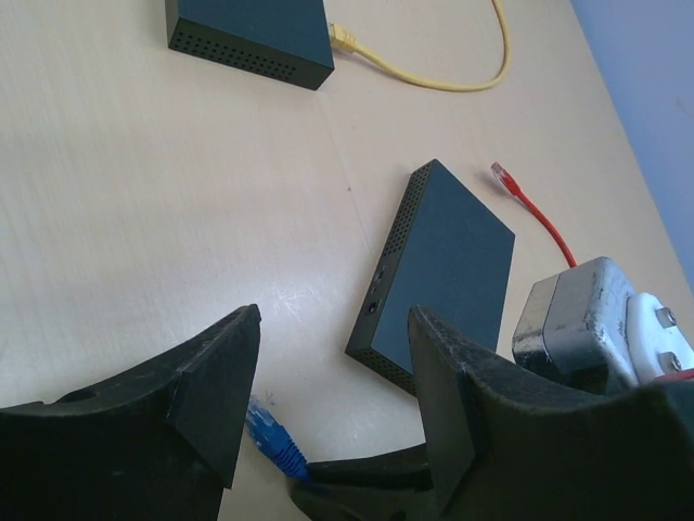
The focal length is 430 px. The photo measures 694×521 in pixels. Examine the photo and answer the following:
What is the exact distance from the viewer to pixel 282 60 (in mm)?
261

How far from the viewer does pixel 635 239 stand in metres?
0.568

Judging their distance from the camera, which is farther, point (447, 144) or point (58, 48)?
point (447, 144)

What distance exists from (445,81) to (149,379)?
0.391 m

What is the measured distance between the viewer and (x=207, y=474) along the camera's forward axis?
9.5 cm

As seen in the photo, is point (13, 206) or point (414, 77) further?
point (414, 77)

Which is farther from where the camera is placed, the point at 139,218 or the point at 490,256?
the point at 490,256

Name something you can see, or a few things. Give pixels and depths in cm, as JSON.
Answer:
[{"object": "switch", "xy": [445, 271], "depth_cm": 28.5}, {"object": "plug", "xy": [271, 434], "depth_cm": 19.9}]

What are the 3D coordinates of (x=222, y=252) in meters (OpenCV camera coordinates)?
(-0.067, -0.008, 0.223)

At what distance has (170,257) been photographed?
207mm

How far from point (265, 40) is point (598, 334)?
23.9cm

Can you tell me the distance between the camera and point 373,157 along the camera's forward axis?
1.020 ft

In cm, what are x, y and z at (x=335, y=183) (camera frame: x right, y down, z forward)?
(-1.0, -5.5, 28.3)

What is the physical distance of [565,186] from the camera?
19.13 inches

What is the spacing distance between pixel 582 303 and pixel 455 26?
16.82 inches

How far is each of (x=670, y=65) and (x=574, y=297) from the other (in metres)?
0.743

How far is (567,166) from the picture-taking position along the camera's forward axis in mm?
504

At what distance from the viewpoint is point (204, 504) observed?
3.68 inches
